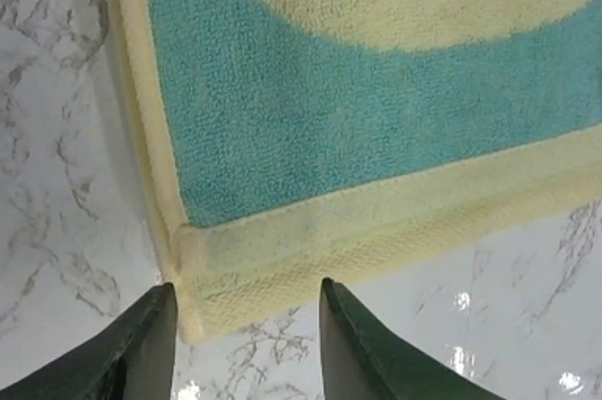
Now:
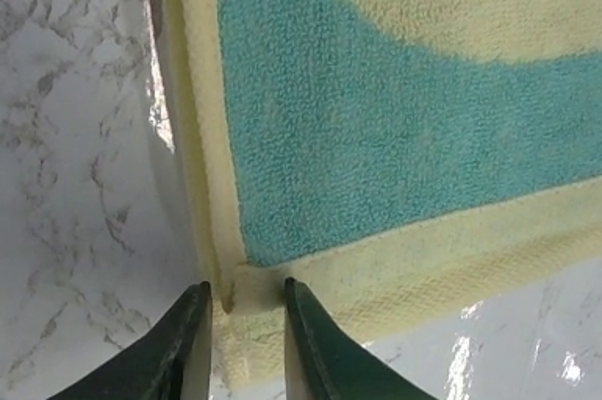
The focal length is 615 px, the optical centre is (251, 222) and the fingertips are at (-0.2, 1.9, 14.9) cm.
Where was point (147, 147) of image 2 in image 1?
[102, 127]
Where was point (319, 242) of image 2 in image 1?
[253, 207]
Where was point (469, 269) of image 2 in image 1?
[396, 235]
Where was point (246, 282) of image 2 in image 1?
[190, 243]
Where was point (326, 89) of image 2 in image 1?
[247, 74]
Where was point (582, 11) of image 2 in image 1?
[467, 7]
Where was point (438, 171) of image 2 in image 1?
[353, 145]
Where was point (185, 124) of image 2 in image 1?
[130, 105]
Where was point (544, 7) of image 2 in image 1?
[433, 3]
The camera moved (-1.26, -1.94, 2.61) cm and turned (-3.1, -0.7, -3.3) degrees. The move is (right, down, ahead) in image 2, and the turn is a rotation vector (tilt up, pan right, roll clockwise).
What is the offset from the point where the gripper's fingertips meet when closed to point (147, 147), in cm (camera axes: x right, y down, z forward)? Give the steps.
In image 1: (102, 127)
Lens distortion: small
Without the rotation = (102, 127) rotated by (3.1, 0.7, 3.3) degrees = (115, 85)
Disparity in y = 85 - 147 = -62 px
Pixels from centre = 85 - 222 = -137 px
Depth = (focal length * move down - pixels from centre * move ahead) / disparity = (615 * (-1.94) - (-137) * 2.61) / (-62) = (-1193.1 - (-357.57)) / (-62) = -835.53 / (-62) = 13.5 cm
Right of the camera = (x - centre x) * depth / focal length = (147 - 251) * 13.5 / 615 = -2.3 cm
Down from the camera = (y - centre y) * depth / focal length = (147 - 222) * 13.5 / 615 = -1.6 cm
Offset = (right, down, depth) - fingertips = (-2.3, -1.6, 13.5) - (-0.2, 1.9, 14.9) = (-2.1, -3.5, -1.4) cm
Would closing now pinch that exact spot? no
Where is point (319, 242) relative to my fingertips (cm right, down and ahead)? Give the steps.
In image 1: (253, 207)
Lens distortion: small
Without the rotation = (253, 207) rotated by (3.1, 0.7, 3.3) degrees = (262, 174)
Disparity in y = 174 - 242 = -68 px
Pixels from centre = 174 - 222 = -48 px
Depth = (focal length * move down - pixels from centre * move ahead) / disparity = (615 * (-1.94) - (-48) * 2.61) / (-68) = (-1193.1 - (-125.28)) / (-68) = -1067.82 / (-68) = 15.7 cm
Right of the camera = (x - centre x) * depth / focal length = (319 - 251) * 15.7 / 615 = 1.7 cm
Down from the camera = (y - centre y) * depth / focal length = (242 - 222) * 15.7 / 615 = 0.5 cm
Offset = (right, down, depth) - fingertips = (1.7, 0.5, 15.7) - (-0.2, 1.9, 14.9) = (1.9, -1.4, 0.8) cm
Would closing now pinch that exact spot? maybe
